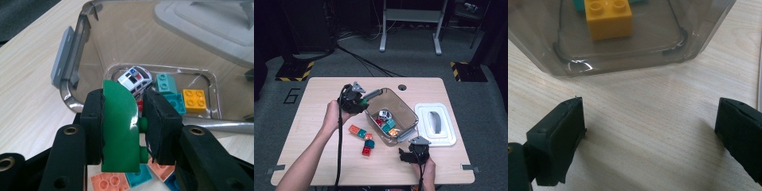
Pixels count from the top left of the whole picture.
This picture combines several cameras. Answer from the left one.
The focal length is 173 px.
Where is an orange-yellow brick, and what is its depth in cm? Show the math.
Pixel: (195, 99)
Edges: (194, 89), (194, 112)
Size in the image = 112 - 89 = 23 px
True size ~ 3.6 cm
Depth = focal length * true size / size in the image = 173 * 3.6 / 23 = 27.1 cm
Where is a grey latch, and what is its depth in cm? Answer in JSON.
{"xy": [61, 60], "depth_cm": 21.0}
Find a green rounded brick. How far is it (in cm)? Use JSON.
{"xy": [120, 128], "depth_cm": 9.2}
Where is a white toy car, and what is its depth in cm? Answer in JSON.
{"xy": [136, 78], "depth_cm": 27.0}
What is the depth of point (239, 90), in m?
0.289
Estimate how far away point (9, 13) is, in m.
1.395
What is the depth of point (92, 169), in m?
0.262
